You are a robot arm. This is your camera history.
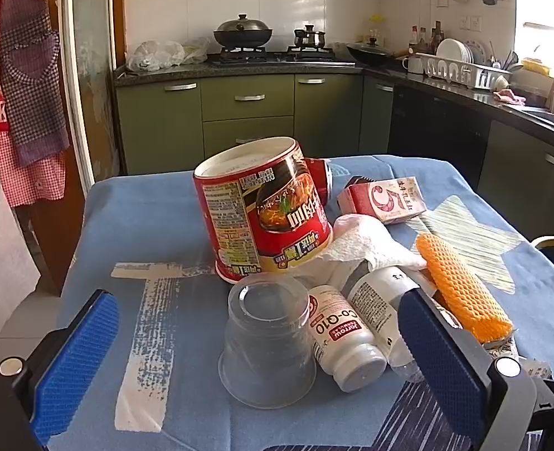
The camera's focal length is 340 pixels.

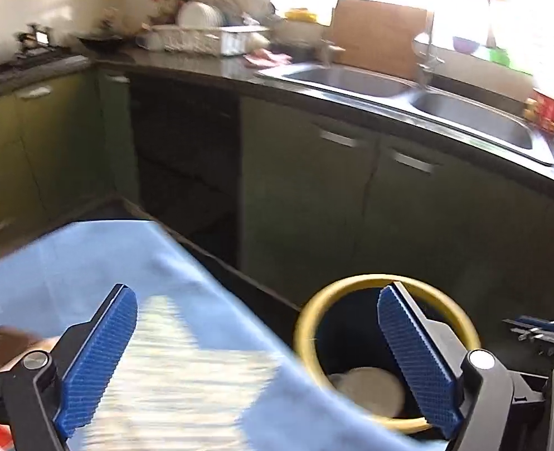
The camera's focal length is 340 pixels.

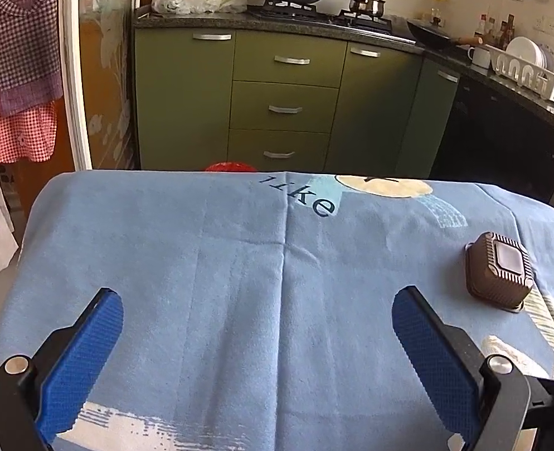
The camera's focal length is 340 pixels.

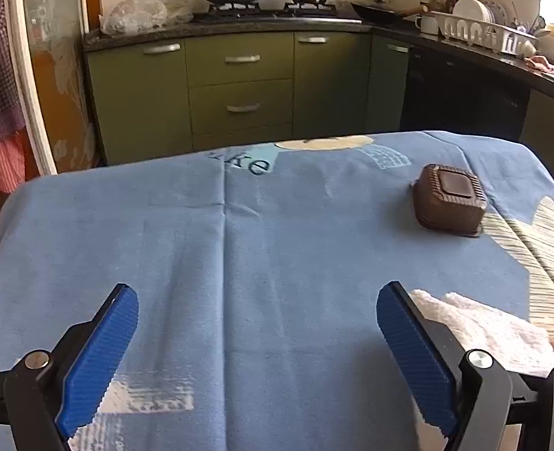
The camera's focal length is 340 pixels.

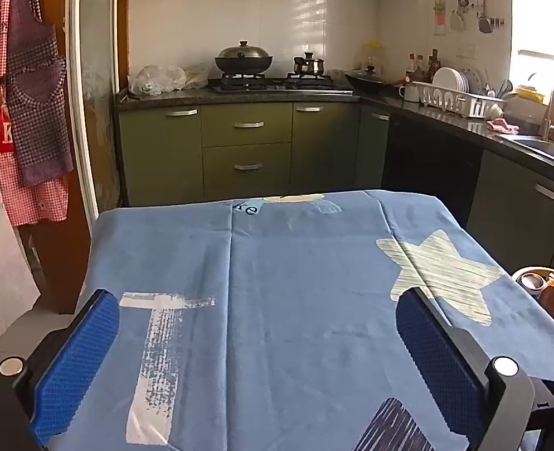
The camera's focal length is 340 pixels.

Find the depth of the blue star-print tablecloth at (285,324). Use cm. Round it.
37 cm
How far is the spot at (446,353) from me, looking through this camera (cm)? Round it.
8 cm
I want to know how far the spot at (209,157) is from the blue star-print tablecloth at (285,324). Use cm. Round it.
140 cm
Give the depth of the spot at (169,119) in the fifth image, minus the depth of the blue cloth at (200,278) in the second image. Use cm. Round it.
114 cm
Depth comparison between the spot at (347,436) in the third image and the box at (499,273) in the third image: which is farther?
The box at (499,273) in the third image
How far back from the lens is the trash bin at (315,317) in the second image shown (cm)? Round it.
40 cm
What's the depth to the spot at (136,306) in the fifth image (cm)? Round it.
38 cm
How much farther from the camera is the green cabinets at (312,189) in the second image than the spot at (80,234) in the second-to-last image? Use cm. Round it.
64 cm
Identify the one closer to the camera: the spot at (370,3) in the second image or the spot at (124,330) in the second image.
The spot at (124,330) in the second image
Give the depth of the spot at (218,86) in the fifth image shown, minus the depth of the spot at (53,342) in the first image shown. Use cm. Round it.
165 cm
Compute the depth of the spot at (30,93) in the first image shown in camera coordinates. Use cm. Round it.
77 cm
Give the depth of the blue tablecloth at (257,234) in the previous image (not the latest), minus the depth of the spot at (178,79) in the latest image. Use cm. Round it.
-146 cm
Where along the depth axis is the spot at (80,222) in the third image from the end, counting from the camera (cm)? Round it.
25 cm
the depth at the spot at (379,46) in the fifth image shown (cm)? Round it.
207 cm
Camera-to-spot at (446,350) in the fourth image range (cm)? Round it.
8 cm
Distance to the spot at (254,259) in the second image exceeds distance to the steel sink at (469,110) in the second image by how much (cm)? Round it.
32 cm
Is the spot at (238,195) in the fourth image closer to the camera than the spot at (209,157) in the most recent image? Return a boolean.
True
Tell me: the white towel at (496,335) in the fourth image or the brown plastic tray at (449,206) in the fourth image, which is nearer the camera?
The white towel
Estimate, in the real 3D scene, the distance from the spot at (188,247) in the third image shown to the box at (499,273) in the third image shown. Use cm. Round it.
26 cm
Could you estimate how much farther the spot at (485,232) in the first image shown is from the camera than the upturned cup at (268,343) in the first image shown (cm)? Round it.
23 cm
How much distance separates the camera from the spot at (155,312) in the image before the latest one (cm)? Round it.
20 cm
